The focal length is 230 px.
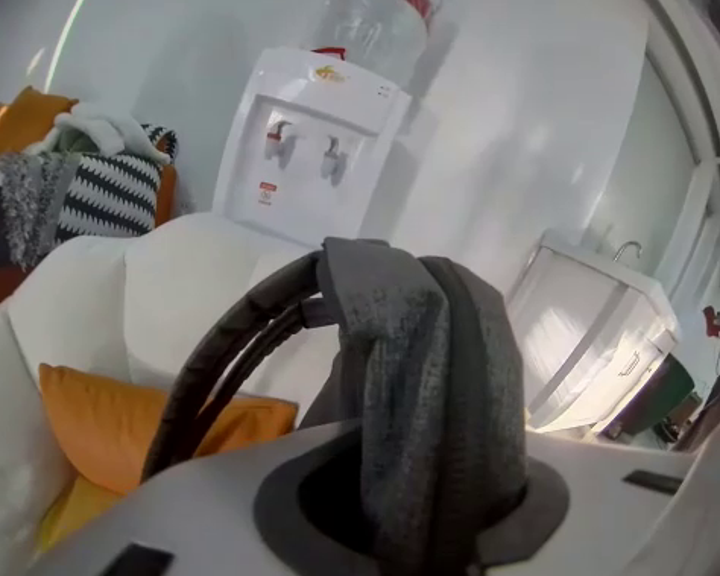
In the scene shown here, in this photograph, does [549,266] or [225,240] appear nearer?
[225,240]

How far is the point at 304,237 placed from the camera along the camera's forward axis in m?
0.454

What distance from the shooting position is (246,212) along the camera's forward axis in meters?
0.432

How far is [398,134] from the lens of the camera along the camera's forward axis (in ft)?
2.039

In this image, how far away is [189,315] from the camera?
30.5 cm

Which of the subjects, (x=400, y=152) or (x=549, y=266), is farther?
(x=549, y=266)

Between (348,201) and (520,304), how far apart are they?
819 mm

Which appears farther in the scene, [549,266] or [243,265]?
[549,266]

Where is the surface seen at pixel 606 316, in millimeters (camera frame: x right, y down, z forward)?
(742, 78, 450)

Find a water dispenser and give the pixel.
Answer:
(315,136)

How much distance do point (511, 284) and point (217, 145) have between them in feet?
3.903

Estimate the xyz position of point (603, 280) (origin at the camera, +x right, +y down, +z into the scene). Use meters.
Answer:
(0.764, -0.038, 0.481)

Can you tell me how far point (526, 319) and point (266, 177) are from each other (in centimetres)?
97.7

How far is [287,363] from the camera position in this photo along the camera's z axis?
31.1 centimetres

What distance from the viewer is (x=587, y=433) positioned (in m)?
0.732

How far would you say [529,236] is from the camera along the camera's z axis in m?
0.753

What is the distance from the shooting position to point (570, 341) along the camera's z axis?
55.7 cm

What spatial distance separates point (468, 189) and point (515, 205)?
0.212 m
